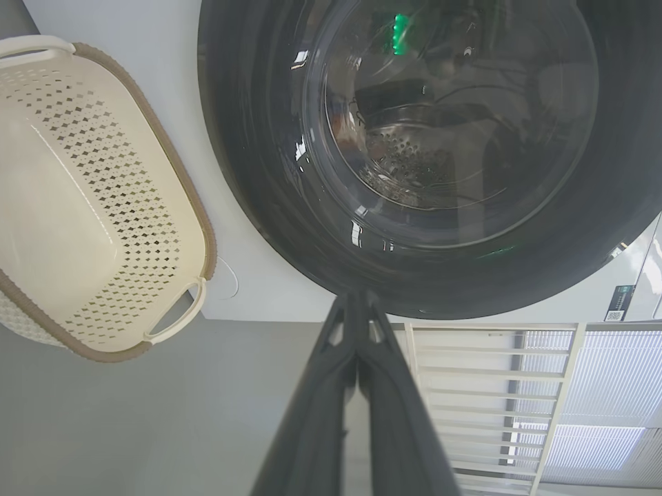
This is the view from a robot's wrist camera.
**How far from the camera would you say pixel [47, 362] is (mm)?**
413

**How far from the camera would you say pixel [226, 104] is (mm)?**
323

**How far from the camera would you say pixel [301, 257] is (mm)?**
408

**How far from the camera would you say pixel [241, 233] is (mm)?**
459

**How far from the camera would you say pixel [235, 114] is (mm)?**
329

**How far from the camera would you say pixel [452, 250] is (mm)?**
380

